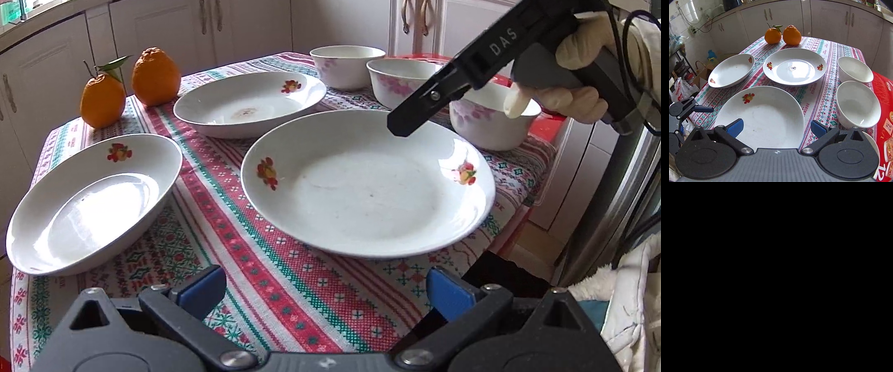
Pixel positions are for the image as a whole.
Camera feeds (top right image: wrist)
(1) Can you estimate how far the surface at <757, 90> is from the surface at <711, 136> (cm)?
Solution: About 17 cm apart.
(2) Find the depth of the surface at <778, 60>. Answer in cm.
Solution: 33 cm from the camera.
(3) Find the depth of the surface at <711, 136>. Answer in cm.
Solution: Its depth is about 8 cm.
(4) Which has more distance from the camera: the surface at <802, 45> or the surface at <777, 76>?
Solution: The surface at <802, 45>, I'd say.
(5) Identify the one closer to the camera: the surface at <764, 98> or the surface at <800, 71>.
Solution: Looks like the surface at <764, 98>.
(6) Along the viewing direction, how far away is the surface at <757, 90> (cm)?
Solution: The camera is 24 cm from the surface at <757, 90>.
